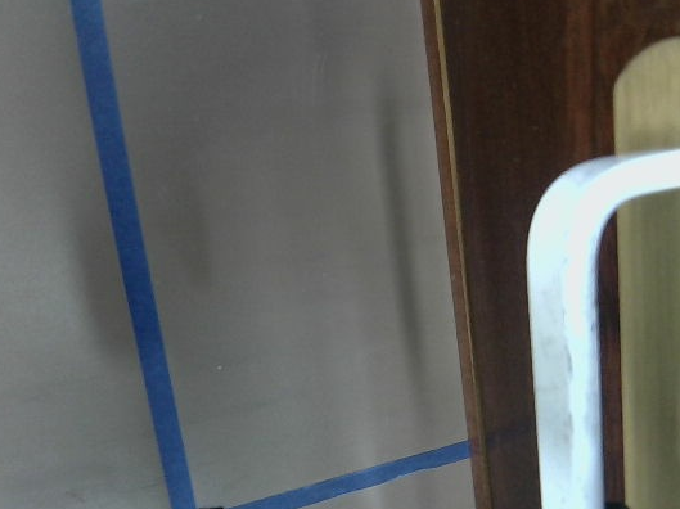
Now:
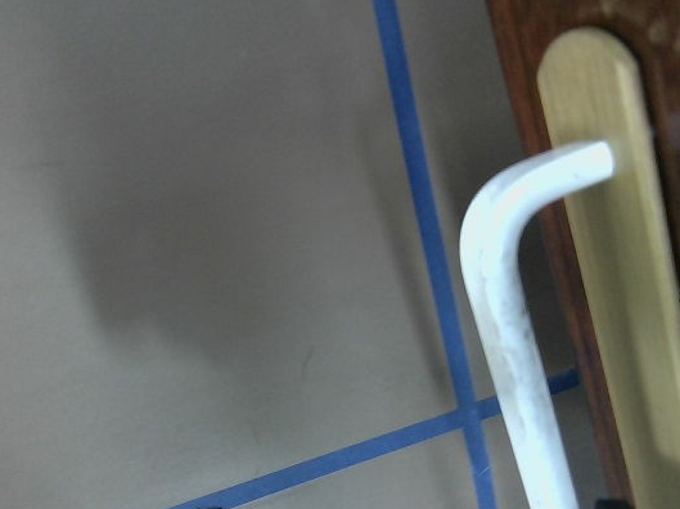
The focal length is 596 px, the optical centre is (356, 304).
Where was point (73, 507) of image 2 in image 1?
out of view
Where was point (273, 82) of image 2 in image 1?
out of view
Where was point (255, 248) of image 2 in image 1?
out of view
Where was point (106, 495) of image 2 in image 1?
out of view
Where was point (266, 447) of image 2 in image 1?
out of view
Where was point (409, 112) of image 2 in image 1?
[125, 194]
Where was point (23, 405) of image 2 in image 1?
out of view
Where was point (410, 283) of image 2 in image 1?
[119, 382]
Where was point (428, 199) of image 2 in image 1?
[146, 291]
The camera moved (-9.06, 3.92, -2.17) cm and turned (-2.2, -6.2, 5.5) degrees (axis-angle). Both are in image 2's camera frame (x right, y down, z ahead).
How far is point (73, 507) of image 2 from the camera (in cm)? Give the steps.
In image 1: out of view, so can't triangulate
Depth: about 24.8 cm
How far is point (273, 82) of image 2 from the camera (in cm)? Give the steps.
In image 1: out of view, so can't triangulate
Depth: about 24.0 cm
